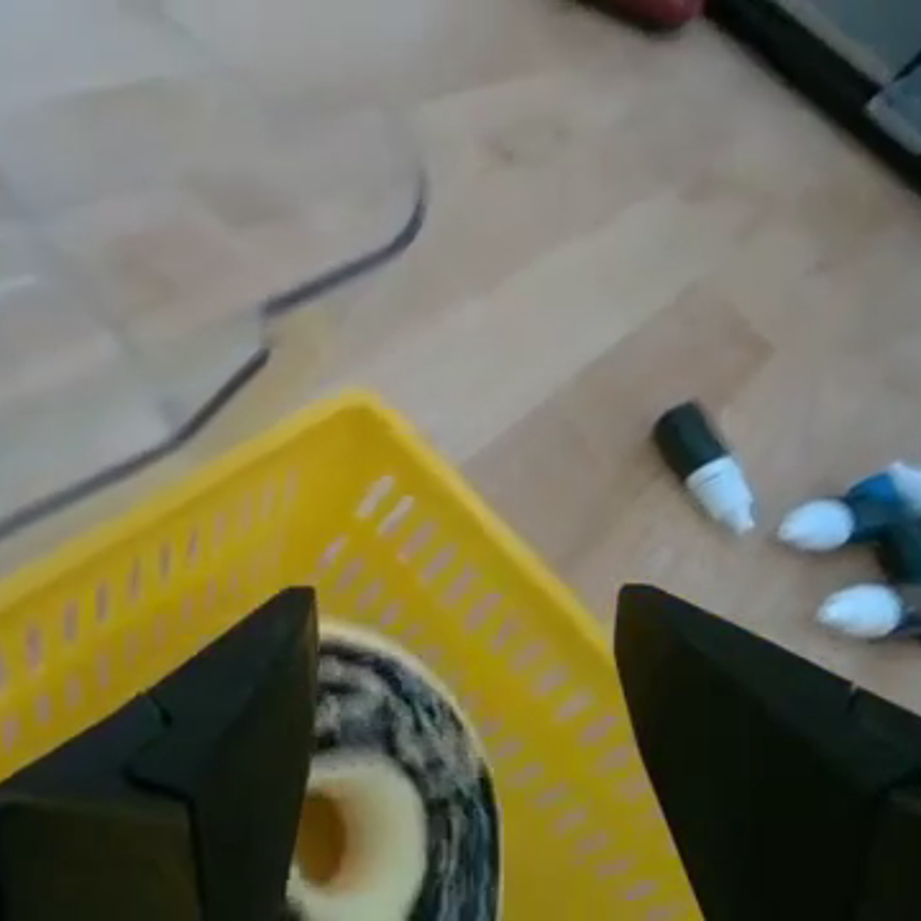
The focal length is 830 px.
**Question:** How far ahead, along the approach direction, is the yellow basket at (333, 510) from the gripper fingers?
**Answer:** 7.8 cm

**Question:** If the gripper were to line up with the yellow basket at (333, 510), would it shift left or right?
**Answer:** Left

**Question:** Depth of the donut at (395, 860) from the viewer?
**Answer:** 14.6 cm

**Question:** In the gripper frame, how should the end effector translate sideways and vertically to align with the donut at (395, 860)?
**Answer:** Left 0.9 cm, down 6.0 cm

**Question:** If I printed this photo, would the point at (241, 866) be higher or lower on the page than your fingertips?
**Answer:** Lower

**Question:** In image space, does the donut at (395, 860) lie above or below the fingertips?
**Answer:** Below

